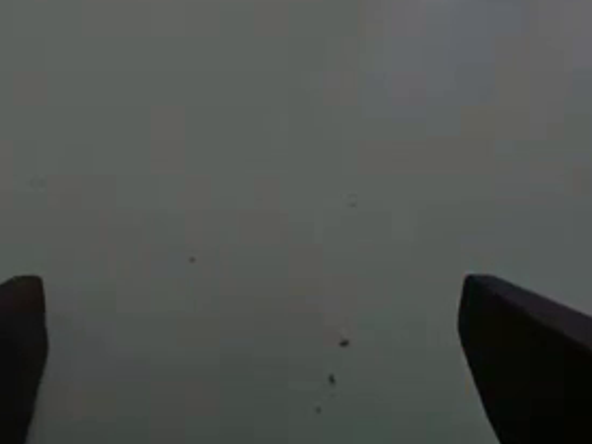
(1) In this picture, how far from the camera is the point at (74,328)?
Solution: 10.8cm
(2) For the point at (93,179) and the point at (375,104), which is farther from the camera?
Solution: The point at (375,104)
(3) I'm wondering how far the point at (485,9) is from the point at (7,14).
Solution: 12.5cm
